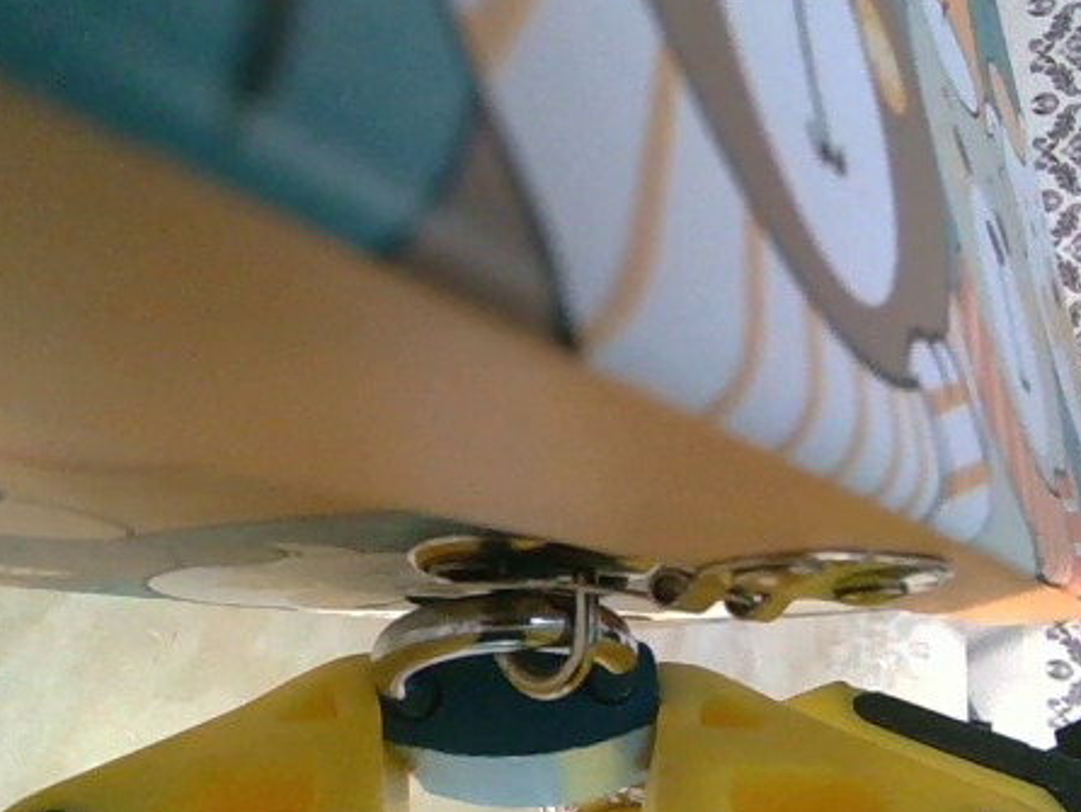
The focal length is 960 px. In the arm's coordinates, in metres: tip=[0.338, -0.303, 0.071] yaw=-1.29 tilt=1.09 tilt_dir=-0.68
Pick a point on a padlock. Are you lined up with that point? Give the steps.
Padlock: at (517, 723)
Going straight down, the gripper lands at: (171, 649)
Offset right in the picture ≈ -0.011 m (measured parallel to the ground, though from here the point appears right of the landing spot)
Offset up in the picture ≈ 0.003 m
Picture right, in the arm's axes = (cos(yaw), sin(yaw)) = (cos(-1.29), sin(-1.29)) = (0.277, -0.961)
Picture up, in the arm's axes = (-sin(yaw), cos(yaw)) = (0.961, 0.277)
Move = offset right · picture right + offset up · picture up = -0.011 · (0.277, -0.961) + 0.003 · (0.961, 0.277) = (0.000, 0.011) m
New position = tip + move = (0.338, -0.303) + (0.000, 0.011) = (0.338, -0.292) m
Length of the move = √(0.000² + 0.011²) = 0.011 m
Lined up (within 0.02 m)? 0.011 < 0.02, so yes
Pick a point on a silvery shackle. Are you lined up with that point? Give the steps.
Silvery shackle: at (512, 633)
Going straight down, the gripper lands at: (171, 649)
Offset right in the picture ≈ -0.012 m (measured parallel to the ground, though from here the point appears right of the landing spot)
Offset up in the picture ≈ 0.011 m
Picture right, in the arm's axes = (cos(yaw), sin(yaw)) = (cos(-1.29), sin(-1.29)) = (0.277, -0.961)
Picture up, in the arm's axes = (-sin(yaw), cos(yaw)) = (0.961, 0.277)
Move = offset right · picture right + offset up · picture up = -0.012 · (0.277, -0.961) + 0.011 · (0.961, 0.277) = (0.007, 0.015) m
New position = tip + move = (0.338, -0.303) + (0.007, 0.015) = (0.345, -0.288) m
Length of the move = √(0.007² + 0.015²) = 0.017 m
Lined up (within 0.02 m)? 0.017 < 0.02, so yes
